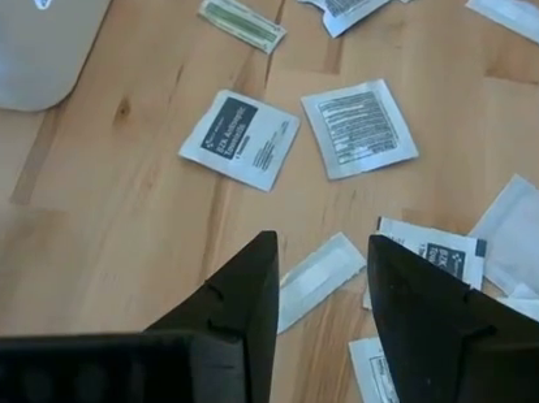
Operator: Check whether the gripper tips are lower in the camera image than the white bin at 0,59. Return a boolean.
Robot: true
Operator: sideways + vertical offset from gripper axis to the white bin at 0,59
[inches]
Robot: left: 6.0 in, up: 1.6 in
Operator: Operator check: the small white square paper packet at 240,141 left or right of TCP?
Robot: left
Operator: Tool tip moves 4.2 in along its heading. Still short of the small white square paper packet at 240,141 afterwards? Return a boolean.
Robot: true
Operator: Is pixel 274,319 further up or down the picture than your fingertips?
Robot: down
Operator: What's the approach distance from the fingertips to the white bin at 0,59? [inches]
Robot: approx. 4.6 in
